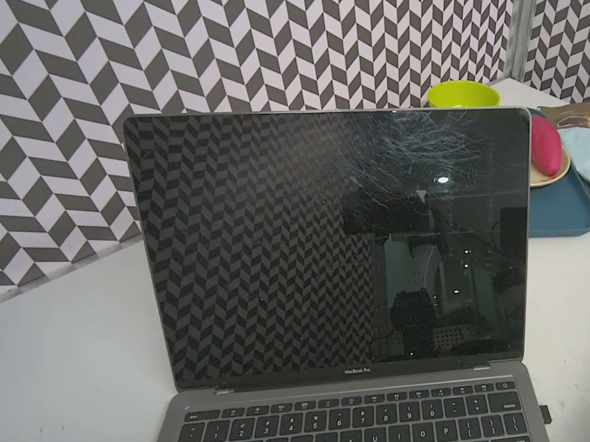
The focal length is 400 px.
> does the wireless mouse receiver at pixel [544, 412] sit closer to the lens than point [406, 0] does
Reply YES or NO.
YES
